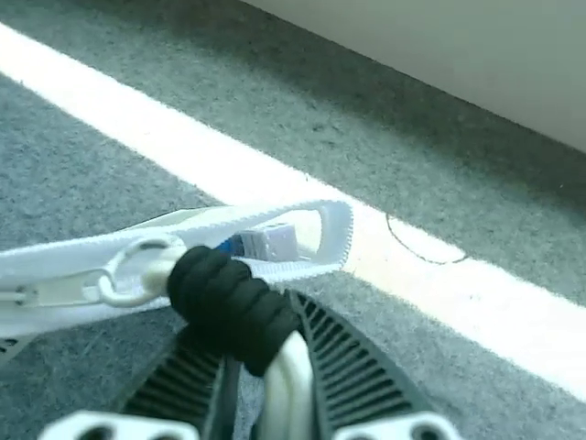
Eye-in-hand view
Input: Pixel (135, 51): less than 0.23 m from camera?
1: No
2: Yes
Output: 1
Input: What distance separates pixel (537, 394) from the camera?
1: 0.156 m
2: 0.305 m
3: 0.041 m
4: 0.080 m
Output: 2
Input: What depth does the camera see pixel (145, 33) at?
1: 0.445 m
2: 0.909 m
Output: 1
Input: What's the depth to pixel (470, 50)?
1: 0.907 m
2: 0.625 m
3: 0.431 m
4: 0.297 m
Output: 3
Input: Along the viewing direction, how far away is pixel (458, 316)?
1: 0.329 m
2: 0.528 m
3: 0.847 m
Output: 1
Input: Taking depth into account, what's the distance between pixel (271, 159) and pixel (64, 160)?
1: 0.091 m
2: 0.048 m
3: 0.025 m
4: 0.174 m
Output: 4
